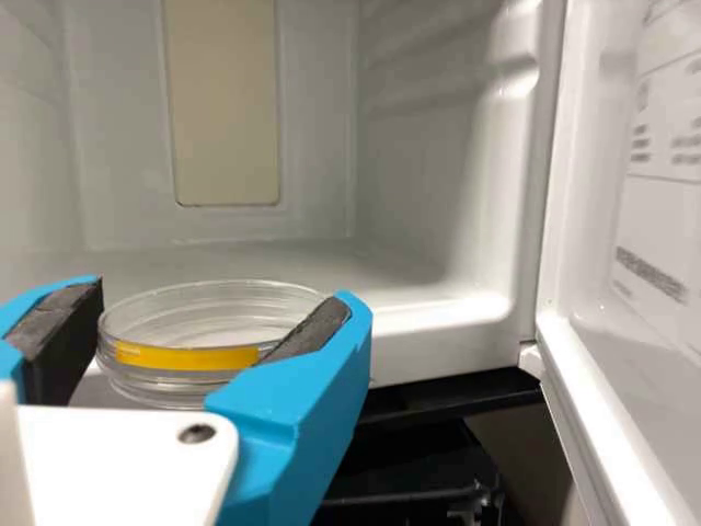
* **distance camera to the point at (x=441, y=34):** 319 millimeters
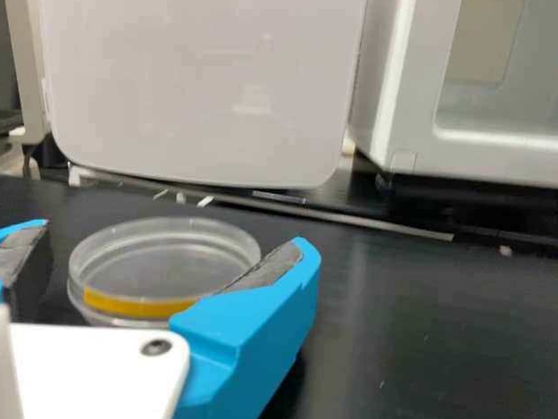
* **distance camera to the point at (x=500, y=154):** 324 millimeters
